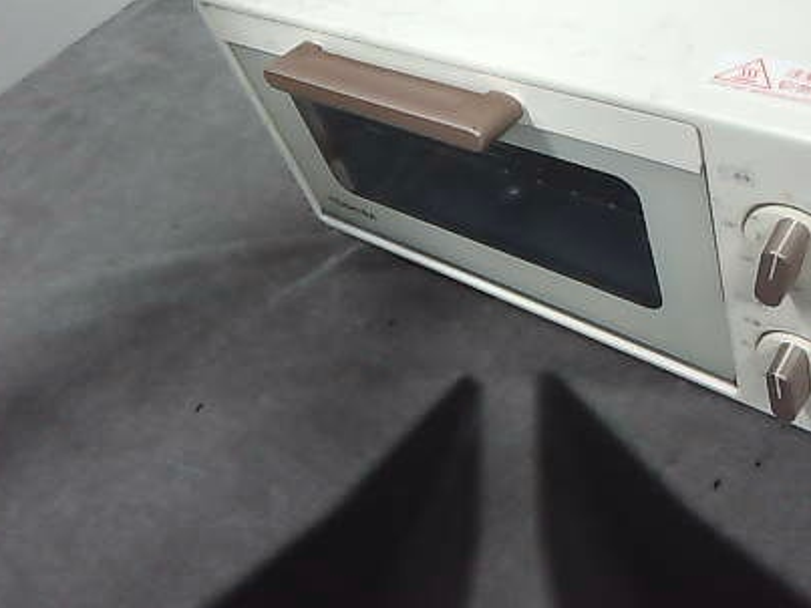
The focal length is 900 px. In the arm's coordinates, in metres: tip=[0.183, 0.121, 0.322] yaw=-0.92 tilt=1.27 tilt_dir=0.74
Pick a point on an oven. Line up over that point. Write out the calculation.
Oven: at (651, 91)
Spot straight below the gripper: below the picture
Gap right in the picture ≈ 0.028 m
Gap up in the picture ≈ 0.197 m
Picture right, in the arm's axes = (cos(yaw), sin(yaw)) = (cos(-0.92), sin(-0.92)) = (0.606, -0.796)
Picture up, in the arm's axes = (-sin(yaw), cos(yaw)) = (0.796, 0.606)
Move = gap right × picture right + gap up × picture up = 0.028 × (0.606, -0.796) + 0.197 × (0.796, 0.606) = (0.174, 0.097) m
Target = tip + move = (0.183, 0.121) + (0.174, 0.097) = (0.357, 0.218) m
Distance to move = √(0.174² + 0.097²) = 0.199 m
Lined up before moving (within 0.02 m)? 0.199 ≥ 0.02, so no
